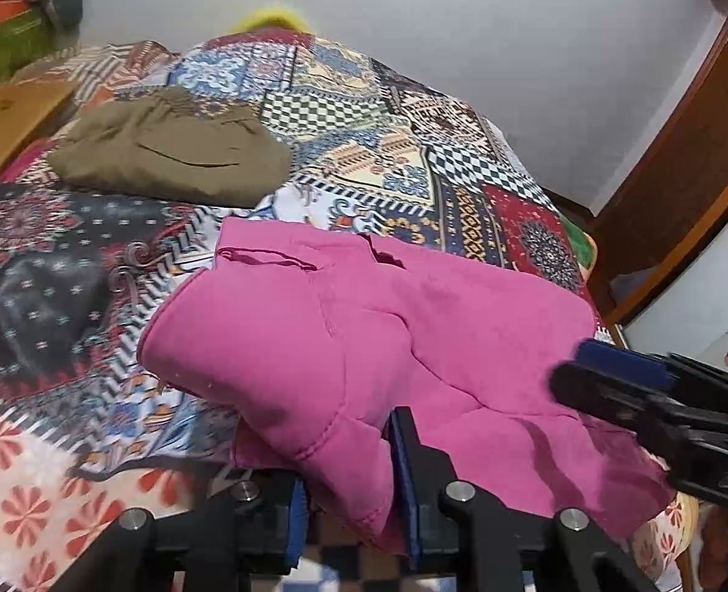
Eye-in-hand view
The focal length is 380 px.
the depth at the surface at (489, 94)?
I'd estimate 1560 millimetres.
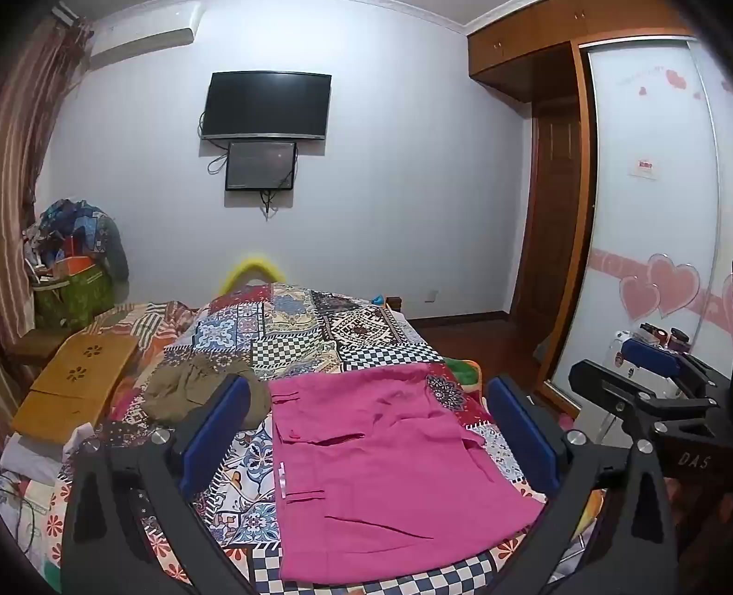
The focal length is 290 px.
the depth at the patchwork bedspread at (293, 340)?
I'd estimate 759 millimetres.
